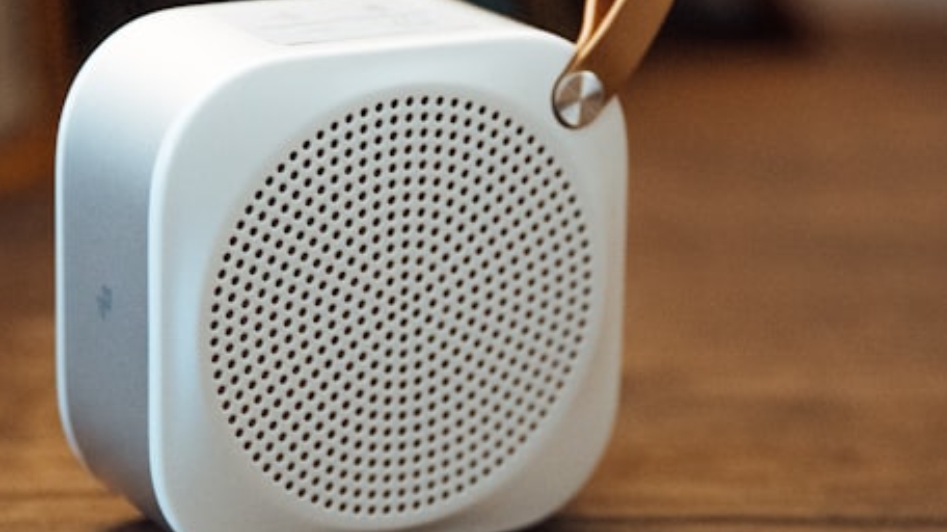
width of the circular speaker grille seen at (399, 306) in scene (centimeters): 7
